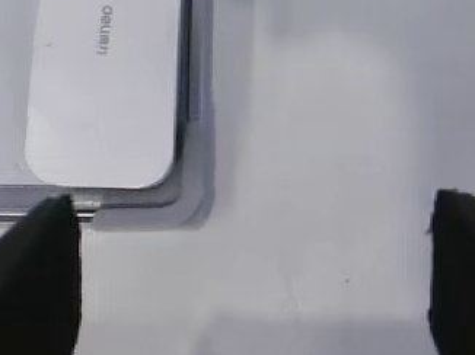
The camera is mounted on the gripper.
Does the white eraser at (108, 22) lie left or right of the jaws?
I'd say left.

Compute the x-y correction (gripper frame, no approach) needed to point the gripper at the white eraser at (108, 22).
Move 58mm to the left and 27mm down.

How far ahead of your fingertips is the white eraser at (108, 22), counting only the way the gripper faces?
191mm more.

